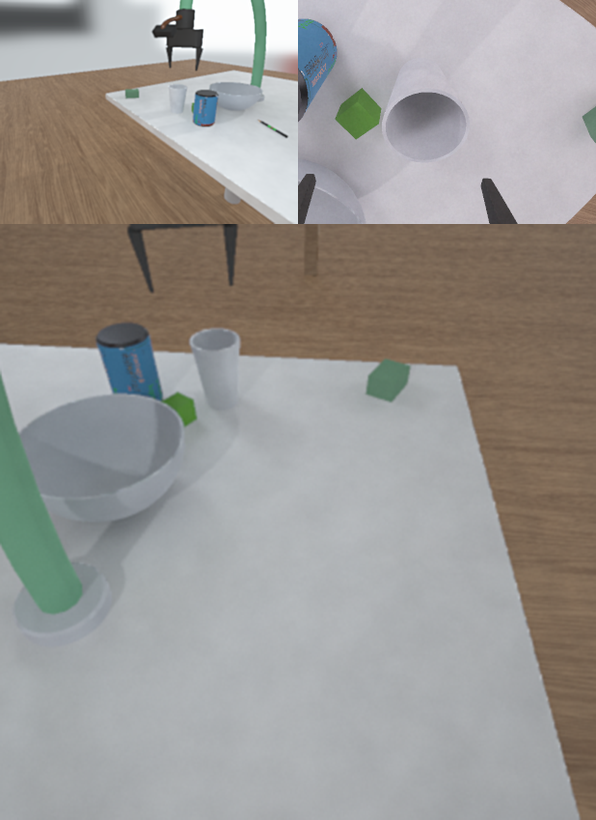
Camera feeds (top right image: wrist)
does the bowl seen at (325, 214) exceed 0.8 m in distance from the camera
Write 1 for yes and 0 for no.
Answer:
0
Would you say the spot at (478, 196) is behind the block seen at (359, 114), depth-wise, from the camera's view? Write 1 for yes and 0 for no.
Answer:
1
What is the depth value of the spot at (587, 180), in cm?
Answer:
That's 43.0 cm.
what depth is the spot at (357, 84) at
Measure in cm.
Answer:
Its depth is about 29.8 cm.
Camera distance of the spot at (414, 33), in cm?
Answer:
Around 27.9 cm.
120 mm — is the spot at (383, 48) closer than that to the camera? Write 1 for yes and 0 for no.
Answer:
0
